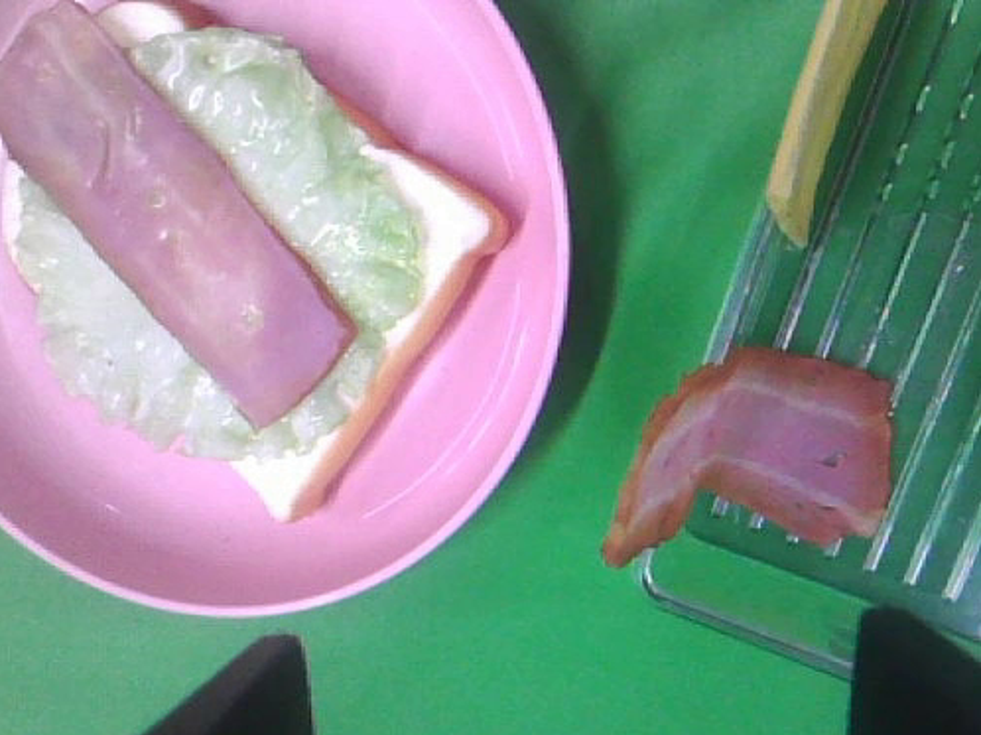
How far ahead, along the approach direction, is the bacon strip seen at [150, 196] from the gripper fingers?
17.6 cm
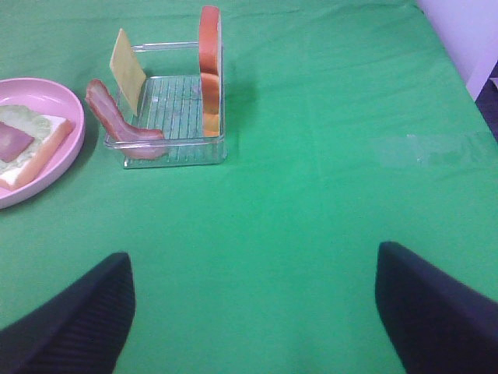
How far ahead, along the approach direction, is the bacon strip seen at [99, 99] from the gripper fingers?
32.4 cm
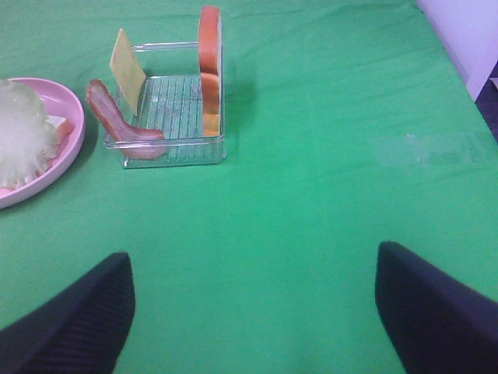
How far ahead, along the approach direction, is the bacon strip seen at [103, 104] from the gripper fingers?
32.6 cm
